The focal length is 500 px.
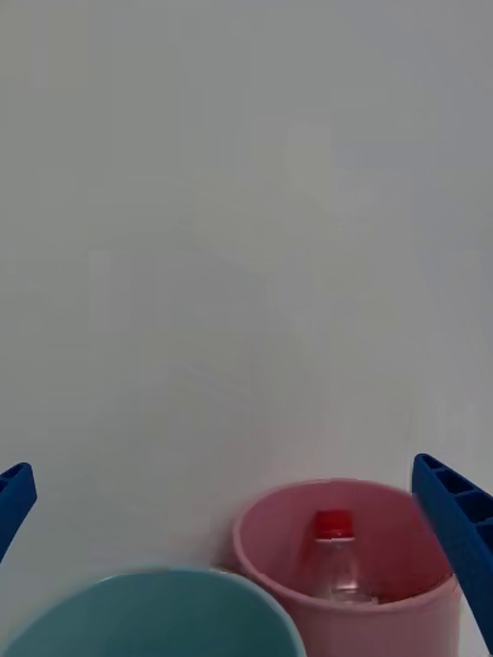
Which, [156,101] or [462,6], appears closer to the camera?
[156,101]

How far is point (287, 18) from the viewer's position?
0.380m

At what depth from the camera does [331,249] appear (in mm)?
449

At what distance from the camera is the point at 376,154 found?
0.474m

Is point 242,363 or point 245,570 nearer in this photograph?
point 245,570

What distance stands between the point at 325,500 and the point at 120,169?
0.319m

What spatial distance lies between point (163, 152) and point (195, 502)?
25.2 centimetres

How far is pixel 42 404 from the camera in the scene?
11.35 inches

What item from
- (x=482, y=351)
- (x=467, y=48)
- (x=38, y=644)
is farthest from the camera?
(x=482, y=351)

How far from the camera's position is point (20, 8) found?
260 millimetres

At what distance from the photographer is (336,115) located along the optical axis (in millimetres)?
431

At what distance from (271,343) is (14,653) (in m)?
0.266

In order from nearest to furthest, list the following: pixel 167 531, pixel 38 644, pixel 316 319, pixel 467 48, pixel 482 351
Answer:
1. pixel 38 644
2. pixel 167 531
3. pixel 316 319
4. pixel 467 48
5. pixel 482 351

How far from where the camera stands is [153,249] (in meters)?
0.329

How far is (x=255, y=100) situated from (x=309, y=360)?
21.6 centimetres

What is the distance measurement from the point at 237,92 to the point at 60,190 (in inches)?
6.08

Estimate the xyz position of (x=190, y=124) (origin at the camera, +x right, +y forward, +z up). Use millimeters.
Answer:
(-38, 336, 139)

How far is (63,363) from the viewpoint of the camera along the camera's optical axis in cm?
29.5

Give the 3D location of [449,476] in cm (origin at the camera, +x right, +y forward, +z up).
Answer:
(5.2, 12.8, -3.8)

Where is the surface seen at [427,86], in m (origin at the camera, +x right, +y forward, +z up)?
(0.184, 0.510, 0.246)

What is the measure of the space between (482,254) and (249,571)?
1.630 feet

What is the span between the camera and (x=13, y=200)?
0.267m
